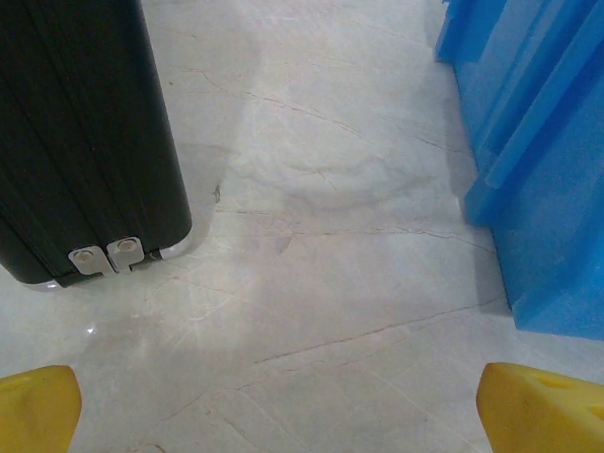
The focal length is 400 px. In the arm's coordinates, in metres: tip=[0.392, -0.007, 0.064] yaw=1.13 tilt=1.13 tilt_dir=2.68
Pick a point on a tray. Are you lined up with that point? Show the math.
Tray: at (548, 165)
Going straight down, the gripper lands at: (270, 433)
Gap right in the picture ≈ 0.090 m
Gap up in the picture ≈ 0.069 m
Picture right, in the arm's axes = (cos(yaw), sin(yaw)) = (cos(1.13), sin(1.13)) = (0.427, 0.904)
Picture up, in the arm's axes = (-sin(yaw), cos(yaw)) = (-0.904, 0.427)
Move = gap right × picture right + gap up × picture up = 0.090 × (0.427, 0.904) + 0.069 × (-0.904, 0.427) = (-0.024, 0.111) m
Goal = tip + move = (0.392, -0.007) + (-0.024, 0.111) = (0.368, 0.104) m
Length of the move = √((-0.024)² + 0.111²) = 0.114 m
Lined up (within 0.02 m)? 0.114 ≥ 0.02, so no
